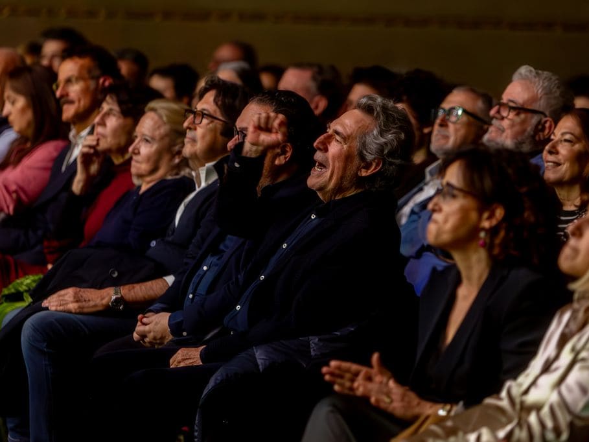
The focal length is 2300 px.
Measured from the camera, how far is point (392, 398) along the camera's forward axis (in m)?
5.66

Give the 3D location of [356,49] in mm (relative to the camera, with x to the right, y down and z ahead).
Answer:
(437, -1204, 16140)

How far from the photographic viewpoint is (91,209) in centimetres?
1004

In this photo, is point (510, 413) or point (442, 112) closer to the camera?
point (510, 413)

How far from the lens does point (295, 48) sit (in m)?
16.4

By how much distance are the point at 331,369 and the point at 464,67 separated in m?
10.3

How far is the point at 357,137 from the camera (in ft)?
24.3

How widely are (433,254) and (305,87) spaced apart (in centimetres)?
343

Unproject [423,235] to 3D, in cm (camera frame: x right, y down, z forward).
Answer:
(49, 5, 865)

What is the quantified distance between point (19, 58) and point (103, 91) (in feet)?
7.49

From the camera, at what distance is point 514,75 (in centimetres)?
929

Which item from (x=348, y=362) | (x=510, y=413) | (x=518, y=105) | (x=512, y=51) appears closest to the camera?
(x=510, y=413)

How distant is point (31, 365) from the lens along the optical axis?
27.4 feet

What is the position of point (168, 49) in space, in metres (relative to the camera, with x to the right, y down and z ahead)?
(-0.91, -1.24, 16.56)

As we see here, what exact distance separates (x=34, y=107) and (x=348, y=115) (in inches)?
154

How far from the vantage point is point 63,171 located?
10.3 metres

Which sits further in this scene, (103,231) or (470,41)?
(470,41)

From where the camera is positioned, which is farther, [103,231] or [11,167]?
[11,167]

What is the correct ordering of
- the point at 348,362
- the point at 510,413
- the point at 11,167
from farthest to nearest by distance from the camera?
the point at 11,167 > the point at 348,362 > the point at 510,413

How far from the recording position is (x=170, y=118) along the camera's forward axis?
942 cm

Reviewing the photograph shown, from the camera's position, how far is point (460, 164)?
5.85 metres

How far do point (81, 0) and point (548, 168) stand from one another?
9275 millimetres

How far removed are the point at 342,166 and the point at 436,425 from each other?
83.0 inches
